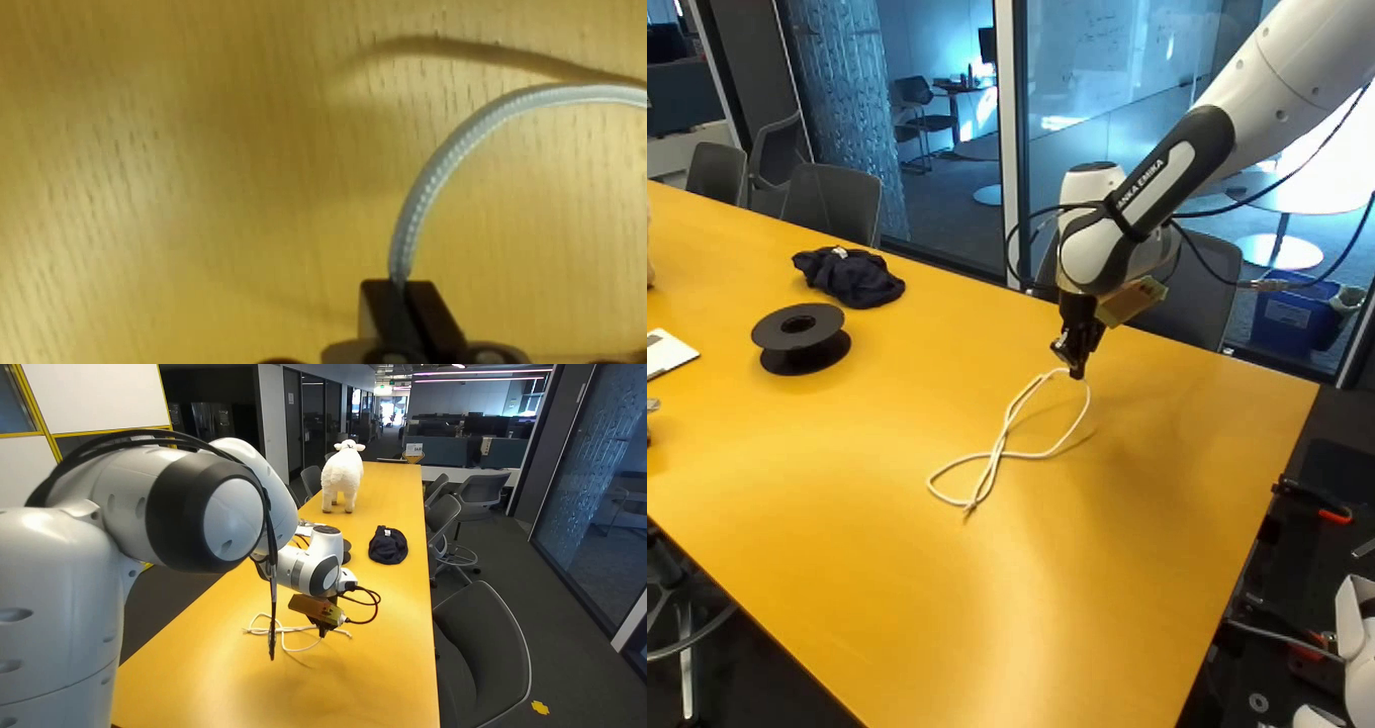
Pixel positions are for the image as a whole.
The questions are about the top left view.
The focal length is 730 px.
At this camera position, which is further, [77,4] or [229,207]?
[229,207]

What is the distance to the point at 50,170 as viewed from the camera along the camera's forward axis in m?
0.235

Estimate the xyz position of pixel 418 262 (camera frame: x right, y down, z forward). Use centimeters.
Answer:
(3.4, 2.9, 26.0)

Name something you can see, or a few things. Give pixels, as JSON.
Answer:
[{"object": "white braided rope", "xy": [584, 94]}]

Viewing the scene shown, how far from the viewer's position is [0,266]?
0.797 ft

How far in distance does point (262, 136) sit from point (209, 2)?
0.046 meters

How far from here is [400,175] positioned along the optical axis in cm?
25.0

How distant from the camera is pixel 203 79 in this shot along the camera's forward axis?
0.765 feet

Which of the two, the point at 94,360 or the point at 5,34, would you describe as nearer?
the point at 5,34

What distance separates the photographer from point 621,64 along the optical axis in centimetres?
24.9

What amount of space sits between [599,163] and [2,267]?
20.9cm

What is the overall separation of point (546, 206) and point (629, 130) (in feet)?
0.120

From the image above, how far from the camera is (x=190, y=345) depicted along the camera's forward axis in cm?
25.9

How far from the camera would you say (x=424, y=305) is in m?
0.152

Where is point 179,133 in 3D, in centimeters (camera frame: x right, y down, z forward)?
(-4.8, -1.6, 23.7)

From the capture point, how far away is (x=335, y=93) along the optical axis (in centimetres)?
24.0

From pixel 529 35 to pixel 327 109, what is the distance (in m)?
0.069
